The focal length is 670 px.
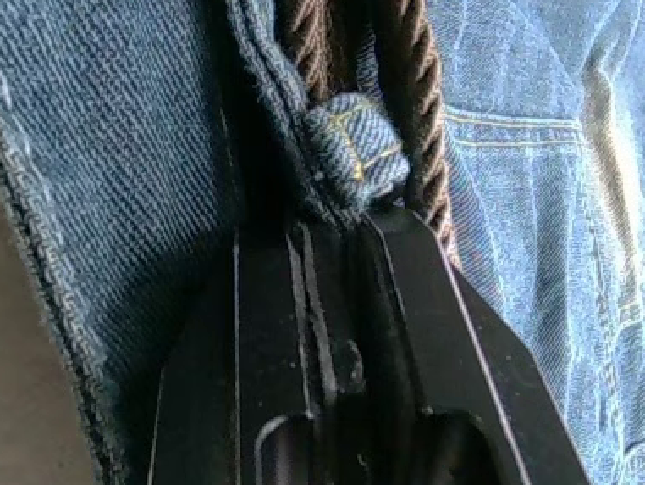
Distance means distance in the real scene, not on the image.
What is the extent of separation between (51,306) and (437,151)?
0.179ft

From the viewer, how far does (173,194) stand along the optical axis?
0.086 m

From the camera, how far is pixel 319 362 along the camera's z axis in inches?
2.70

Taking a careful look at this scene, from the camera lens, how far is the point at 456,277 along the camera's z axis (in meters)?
0.075

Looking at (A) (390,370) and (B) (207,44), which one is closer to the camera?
(A) (390,370)

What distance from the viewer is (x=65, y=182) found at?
7.5 centimetres

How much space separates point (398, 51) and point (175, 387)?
57 millimetres

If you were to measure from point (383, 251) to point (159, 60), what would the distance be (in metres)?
0.038

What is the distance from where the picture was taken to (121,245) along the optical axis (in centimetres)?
7.9

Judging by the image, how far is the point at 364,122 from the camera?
0.086 meters

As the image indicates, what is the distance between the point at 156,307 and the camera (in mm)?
81

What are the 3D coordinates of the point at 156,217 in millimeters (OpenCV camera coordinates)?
(-21, -3, 83)

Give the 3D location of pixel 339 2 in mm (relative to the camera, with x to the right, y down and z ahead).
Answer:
(2, -33, 94)

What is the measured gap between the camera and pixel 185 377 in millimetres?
64

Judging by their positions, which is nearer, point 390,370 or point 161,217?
point 390,370

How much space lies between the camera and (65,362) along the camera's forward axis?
0.248 feet

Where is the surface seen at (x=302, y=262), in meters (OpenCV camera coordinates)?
(-0.003, 0.002, 0.081)

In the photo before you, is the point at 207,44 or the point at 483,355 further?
the point at 207,44

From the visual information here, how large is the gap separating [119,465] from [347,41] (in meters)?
0.064
